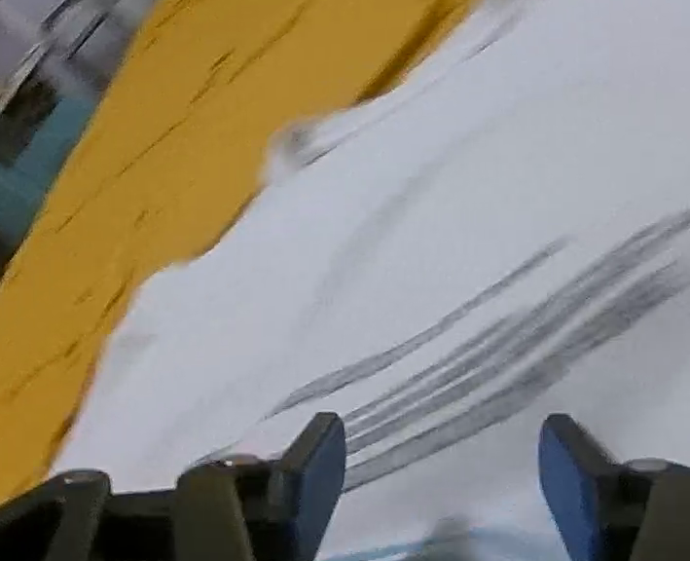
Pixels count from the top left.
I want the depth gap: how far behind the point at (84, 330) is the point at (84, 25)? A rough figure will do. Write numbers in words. One thousand three hundred twenty-four millimetres.
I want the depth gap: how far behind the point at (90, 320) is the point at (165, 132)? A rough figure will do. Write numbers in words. Two hundred seventy-one millimetres.
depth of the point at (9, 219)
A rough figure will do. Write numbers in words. One thousand five hundred twenty-six millimetres.
